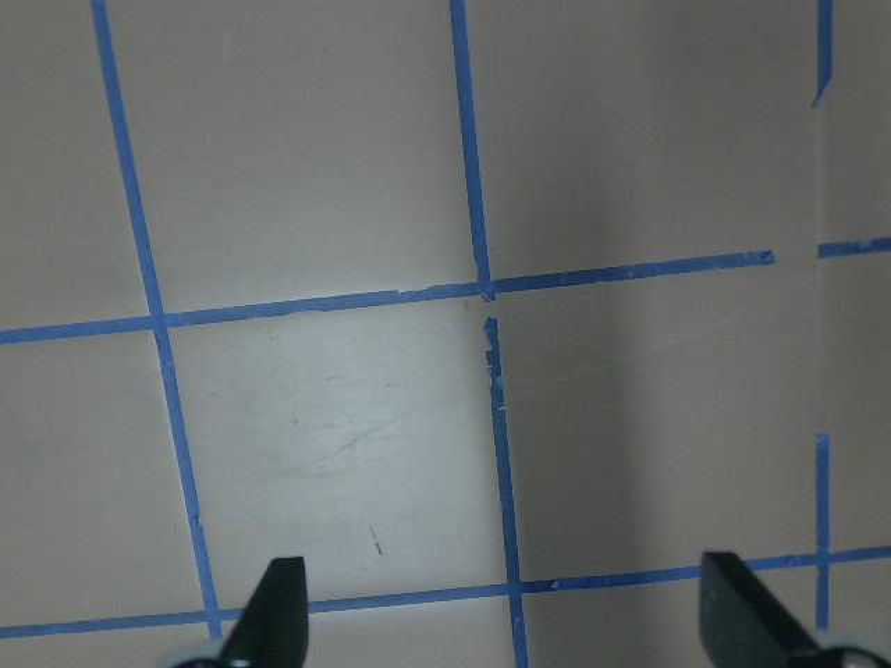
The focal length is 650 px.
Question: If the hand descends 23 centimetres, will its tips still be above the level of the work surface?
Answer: Yes.

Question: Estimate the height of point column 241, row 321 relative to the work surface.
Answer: 0.0 centimetres.

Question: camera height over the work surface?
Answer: 46.1 centimetres.

